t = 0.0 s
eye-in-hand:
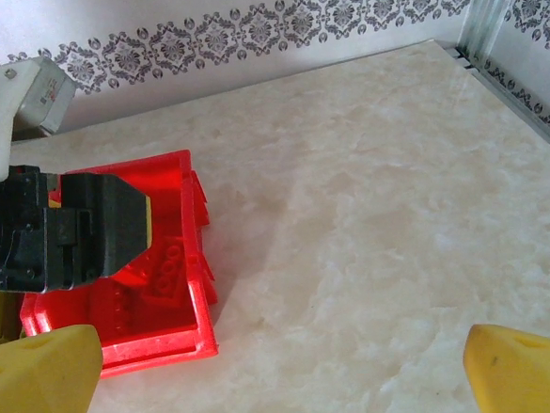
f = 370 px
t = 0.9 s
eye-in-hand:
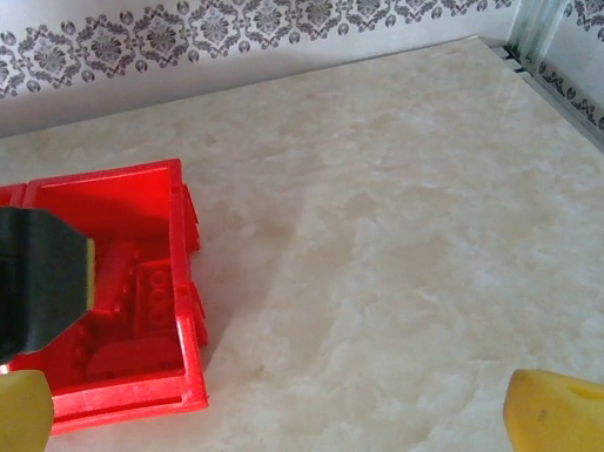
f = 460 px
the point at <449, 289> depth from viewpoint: 37.6 centimetres
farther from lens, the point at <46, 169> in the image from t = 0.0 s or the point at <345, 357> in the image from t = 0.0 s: the point at <46, 169> in the image from t = 0.0 s
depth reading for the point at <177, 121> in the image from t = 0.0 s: 50.4 centimetres
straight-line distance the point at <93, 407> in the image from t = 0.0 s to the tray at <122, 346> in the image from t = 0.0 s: 6.5 centimetres
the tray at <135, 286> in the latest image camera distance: 35.1 centimetres
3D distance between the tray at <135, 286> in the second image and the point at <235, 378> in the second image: 10.5 centimetres
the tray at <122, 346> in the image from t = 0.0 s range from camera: 28.2 centimetres
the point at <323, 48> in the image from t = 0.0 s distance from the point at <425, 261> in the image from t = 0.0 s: 34.9 centimetres
